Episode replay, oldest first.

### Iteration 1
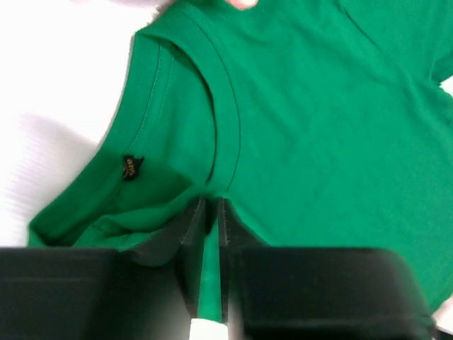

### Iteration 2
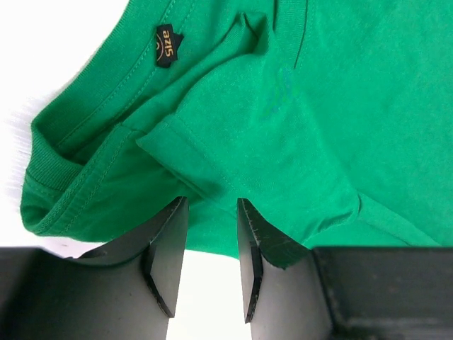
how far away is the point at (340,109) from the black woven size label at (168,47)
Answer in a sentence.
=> The segment joining the black woven size label at (168,47) and the point at (340,109) has a length of 0.123 metres.
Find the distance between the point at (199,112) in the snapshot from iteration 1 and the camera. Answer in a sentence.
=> Seen from the camera, the point at (199,112) in the snapshot from iteration 1 lies at a depth of 0.180 metres.
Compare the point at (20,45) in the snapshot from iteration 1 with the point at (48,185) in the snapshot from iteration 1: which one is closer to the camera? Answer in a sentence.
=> Of the point at (20,45) in the snapshot from iteration 1 and the point at (48,185) in the snapshot from iteration 1, nearest the camera position is the point at (20,45) in the snapshot from iteration 1.
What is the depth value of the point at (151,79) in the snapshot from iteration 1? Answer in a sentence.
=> The scene depth at the point at (151,79) in the snapshot from iteration 1 is 0.158 metres.
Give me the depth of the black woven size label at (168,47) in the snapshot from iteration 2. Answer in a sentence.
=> Measured from the camera, the black woven size label at (168,47) in the snapshot from iteration 2 is 0.128 metres away.
